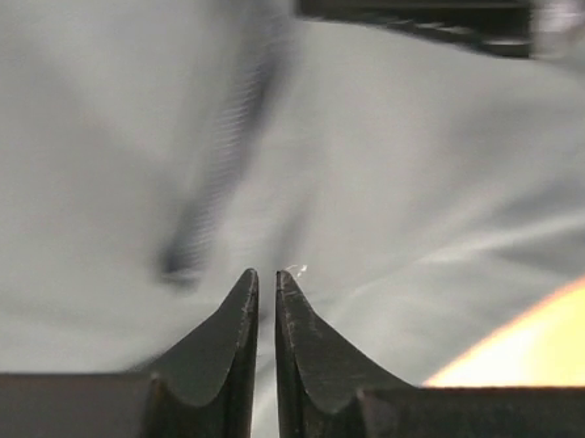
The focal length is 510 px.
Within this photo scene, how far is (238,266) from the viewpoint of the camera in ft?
0.705

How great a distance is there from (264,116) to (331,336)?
12.1 centimetres

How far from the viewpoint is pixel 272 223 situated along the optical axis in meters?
0.214

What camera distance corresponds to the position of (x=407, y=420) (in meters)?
0.032

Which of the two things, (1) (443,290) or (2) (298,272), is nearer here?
(2) (298,272)

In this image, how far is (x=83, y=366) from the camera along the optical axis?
0.675ft

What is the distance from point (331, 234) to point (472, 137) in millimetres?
78

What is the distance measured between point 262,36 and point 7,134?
0.318 ft

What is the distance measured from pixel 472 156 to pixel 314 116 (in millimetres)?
81

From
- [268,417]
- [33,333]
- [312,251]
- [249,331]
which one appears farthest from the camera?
[268,417]

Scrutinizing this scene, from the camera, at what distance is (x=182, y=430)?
3.9 centimetres

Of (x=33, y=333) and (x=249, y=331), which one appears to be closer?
(x=249, y=331)

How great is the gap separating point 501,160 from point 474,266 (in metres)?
0.054

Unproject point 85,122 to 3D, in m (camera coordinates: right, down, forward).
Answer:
(-0.073, -0.034, 0.177)

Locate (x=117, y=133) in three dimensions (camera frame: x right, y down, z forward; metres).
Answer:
(-0.063, -0.031, 0.182)

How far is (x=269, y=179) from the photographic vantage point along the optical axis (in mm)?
207

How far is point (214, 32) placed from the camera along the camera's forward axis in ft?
0.598

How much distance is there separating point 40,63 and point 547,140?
22.2cm

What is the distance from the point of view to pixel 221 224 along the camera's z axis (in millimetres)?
206

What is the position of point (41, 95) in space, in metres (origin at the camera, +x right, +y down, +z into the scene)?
(-0.086, -0.042, 0.170)

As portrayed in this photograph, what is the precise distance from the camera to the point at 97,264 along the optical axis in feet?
0.639

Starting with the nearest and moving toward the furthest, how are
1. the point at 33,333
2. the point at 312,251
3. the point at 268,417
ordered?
1. the point at 33,333
2. the point at 312,251
3. the point at 268,417

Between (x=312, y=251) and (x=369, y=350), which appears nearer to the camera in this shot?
(x=312, y=251)
